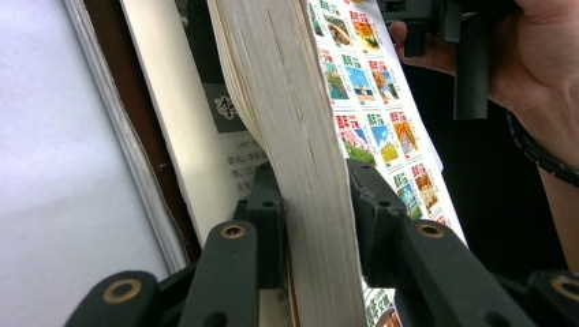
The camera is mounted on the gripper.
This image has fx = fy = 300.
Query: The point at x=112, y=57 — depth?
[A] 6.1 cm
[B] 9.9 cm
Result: [B] 9.9 cm
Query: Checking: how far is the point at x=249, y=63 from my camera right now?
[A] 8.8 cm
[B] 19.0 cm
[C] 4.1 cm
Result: [A] 8.8 cm
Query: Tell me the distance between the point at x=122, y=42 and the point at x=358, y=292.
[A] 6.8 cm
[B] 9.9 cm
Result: [B] 9.9 cm
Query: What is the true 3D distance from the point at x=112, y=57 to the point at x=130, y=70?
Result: 0.8 cm
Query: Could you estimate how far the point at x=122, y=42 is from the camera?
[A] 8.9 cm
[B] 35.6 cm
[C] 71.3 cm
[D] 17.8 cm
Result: [A] 8.9 cm
